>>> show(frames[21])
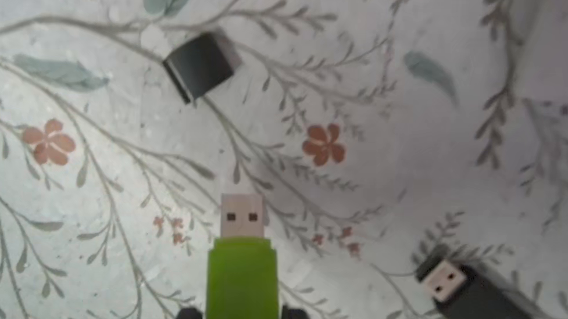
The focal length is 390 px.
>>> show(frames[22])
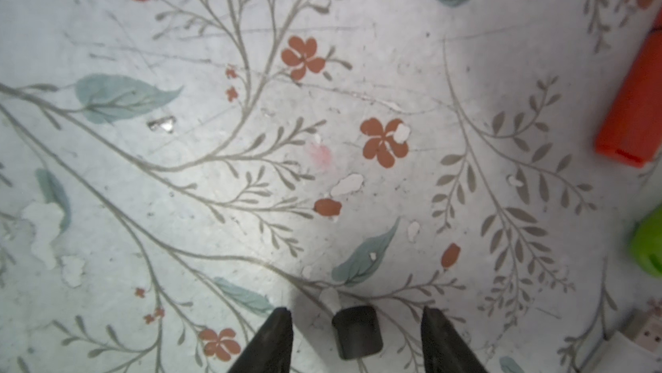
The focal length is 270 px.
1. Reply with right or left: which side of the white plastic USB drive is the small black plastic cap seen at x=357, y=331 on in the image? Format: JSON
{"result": "left"}
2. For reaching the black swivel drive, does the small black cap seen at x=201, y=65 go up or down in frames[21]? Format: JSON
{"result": "down"}
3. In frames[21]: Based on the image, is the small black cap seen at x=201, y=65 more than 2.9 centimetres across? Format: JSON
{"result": false}
